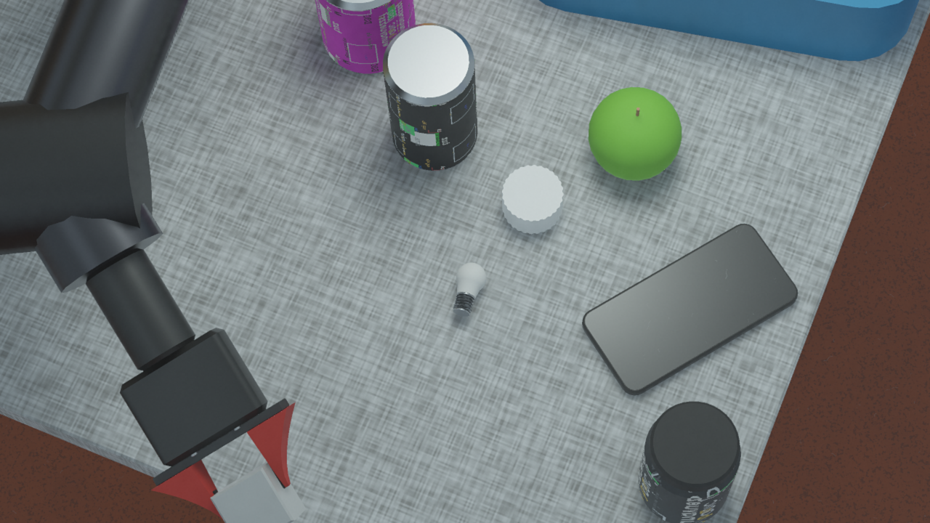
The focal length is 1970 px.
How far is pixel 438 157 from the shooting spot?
148.0cm

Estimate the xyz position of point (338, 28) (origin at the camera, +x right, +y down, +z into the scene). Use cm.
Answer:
(-9.5, -17.5, 147.4)

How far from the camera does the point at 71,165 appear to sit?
1254 mm

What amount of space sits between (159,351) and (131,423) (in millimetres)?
174

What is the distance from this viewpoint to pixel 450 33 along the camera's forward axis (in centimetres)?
141.2

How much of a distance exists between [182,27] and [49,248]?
0.336 metres

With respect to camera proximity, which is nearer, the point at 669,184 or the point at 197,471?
the point at 197,471

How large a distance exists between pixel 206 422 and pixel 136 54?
24.6 cm

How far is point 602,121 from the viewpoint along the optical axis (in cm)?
145.6

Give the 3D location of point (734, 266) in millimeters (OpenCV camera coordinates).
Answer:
(200, 4, 1463)

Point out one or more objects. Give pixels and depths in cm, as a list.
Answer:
- jar (689, 463): 131.2 cm
- bulb (468, 287): 145.0 cm

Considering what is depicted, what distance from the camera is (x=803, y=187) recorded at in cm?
149.4

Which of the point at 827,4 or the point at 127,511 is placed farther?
the point at 127,511

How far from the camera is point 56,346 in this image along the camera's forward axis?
146.1 centimetres

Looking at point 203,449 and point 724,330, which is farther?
point 724,330

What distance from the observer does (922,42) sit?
2574 millimetres

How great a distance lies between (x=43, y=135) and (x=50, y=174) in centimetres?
2.6

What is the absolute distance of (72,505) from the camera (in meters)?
2.373
